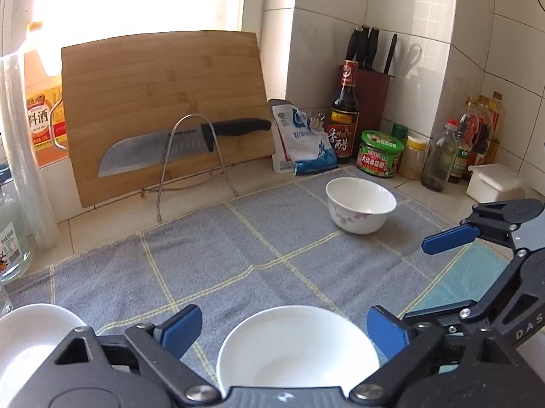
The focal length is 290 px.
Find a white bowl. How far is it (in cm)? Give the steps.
Location: (357, 193)
Edge pixels: (325, 189), (386, 219)
Apparent size = sqrt((386 - 325)^2 + (219 - 189)^2) = 68 px
Actual size ≈ 10.3 cm
Distance from the camera = focal length * actual size / apparent size = 290 * 10.3 / 68 = 43.9 cm
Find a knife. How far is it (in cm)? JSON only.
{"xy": [139, 152], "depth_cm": 36.3}
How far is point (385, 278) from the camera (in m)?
0.359
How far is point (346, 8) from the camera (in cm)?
52.7
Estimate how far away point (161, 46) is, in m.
0.344
